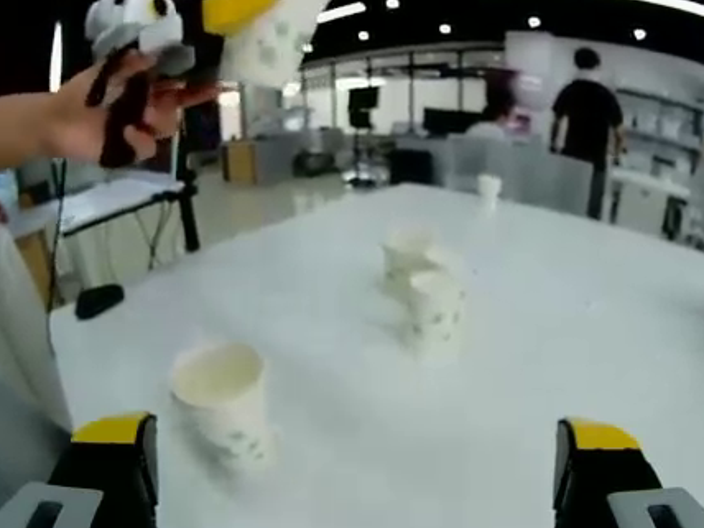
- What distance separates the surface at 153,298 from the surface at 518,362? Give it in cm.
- 54.7 centimetres
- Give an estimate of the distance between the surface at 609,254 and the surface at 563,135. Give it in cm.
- 187.2 centimetres
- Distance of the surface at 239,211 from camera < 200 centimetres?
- no
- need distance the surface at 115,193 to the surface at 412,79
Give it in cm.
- 570.5 centimetres
